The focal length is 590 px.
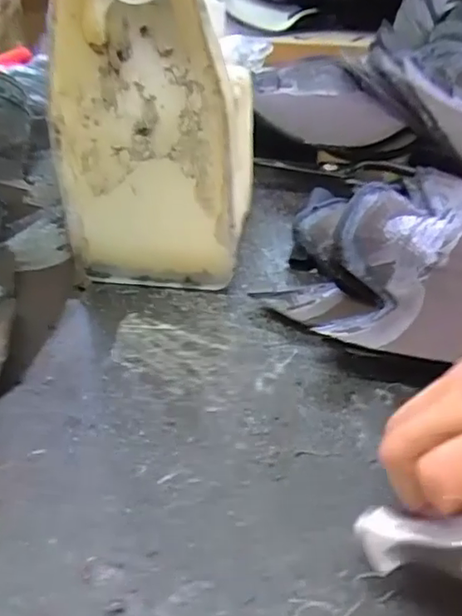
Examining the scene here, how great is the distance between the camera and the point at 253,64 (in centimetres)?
75.9

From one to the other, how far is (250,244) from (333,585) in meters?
0.261

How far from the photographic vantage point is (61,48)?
1.097 feet

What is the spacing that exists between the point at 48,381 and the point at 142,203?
0.130 metres

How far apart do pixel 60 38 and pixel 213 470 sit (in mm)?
252

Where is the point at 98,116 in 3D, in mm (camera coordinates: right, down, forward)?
(-79, -114, 351)

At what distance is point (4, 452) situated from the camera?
0.307m

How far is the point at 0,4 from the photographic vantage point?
215.3 centimetres

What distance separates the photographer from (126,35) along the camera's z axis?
1.048 ft

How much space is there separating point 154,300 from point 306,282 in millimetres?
106

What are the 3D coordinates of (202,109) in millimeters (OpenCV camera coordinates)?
(-17, -115, 339)

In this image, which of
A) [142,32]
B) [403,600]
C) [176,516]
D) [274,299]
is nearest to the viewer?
[403,600]

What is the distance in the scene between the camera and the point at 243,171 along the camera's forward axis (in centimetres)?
43.6

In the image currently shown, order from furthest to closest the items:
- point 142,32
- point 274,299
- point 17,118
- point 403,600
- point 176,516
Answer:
point 17,118, point 274,299, point 142,32, point 176,516, point 403,600

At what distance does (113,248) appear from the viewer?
412 mm

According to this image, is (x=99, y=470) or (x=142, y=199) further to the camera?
(x=142, y=199)

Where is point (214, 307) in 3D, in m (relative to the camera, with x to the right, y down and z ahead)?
(-0.011, -0.001, 0.396)

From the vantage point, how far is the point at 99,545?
0.265m

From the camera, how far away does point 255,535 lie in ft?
0.878

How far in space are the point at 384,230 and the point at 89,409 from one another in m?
0.219

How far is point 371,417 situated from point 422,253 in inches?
5.17

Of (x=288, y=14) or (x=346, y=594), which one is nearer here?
(x=346, y=594)

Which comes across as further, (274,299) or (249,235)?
(249,235)
